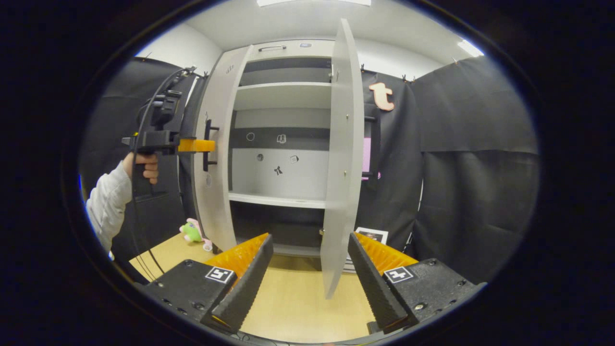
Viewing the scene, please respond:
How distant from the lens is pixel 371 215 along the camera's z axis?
0.999 meters

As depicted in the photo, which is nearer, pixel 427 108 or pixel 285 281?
pixel 285 281

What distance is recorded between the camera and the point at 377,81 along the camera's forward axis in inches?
34.29

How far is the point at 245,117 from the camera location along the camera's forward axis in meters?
0.695

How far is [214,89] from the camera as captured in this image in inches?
13.58

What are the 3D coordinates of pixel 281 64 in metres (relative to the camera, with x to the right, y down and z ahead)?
(-0.108, -0.509, 0.455)

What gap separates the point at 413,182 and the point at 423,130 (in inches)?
17.28

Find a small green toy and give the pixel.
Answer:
(192,231)

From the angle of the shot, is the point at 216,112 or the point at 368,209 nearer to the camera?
the point at 216,112

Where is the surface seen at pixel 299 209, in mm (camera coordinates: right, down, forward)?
(-44, 184, 739)

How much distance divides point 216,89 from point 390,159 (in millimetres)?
1036

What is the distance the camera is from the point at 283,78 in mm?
571

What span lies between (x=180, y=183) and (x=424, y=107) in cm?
193.6

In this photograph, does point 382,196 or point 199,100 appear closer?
point 199,100

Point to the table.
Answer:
[298,307]

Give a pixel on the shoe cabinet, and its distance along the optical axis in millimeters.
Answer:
(281, 144), 707 millimeters

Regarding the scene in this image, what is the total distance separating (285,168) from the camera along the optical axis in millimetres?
725

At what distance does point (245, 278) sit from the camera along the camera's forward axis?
0.230ft

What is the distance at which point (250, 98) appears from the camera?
1.691ft

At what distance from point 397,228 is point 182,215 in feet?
5.604
